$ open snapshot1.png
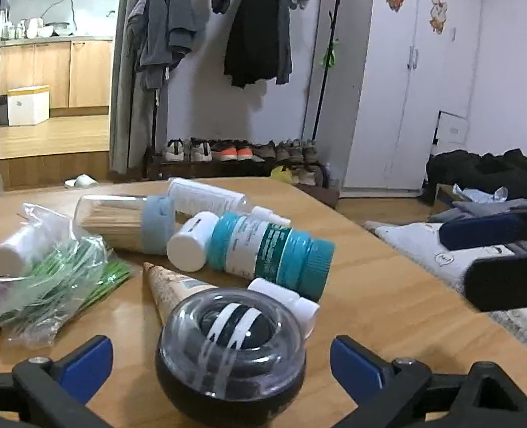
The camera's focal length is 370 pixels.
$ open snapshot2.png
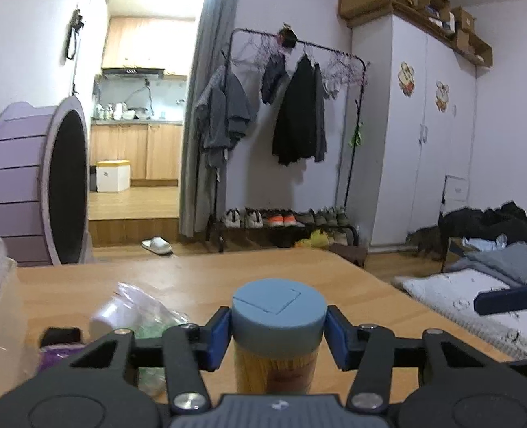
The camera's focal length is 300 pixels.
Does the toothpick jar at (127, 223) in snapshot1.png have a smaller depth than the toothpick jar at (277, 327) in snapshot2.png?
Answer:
nope
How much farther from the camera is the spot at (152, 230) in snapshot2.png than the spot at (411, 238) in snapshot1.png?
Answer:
137.3 cm
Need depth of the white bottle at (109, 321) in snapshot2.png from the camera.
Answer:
roughly 21.7 cm
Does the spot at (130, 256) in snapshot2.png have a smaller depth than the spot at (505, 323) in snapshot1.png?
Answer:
nope
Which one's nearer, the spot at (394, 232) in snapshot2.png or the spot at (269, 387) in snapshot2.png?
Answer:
the spot at (269, 387) in snapshot2.png
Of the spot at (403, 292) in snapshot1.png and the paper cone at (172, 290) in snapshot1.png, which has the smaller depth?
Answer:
the paper cone at (172, 290) in snapshot1.png
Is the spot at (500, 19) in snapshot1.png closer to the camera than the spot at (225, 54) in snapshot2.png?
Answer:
nope
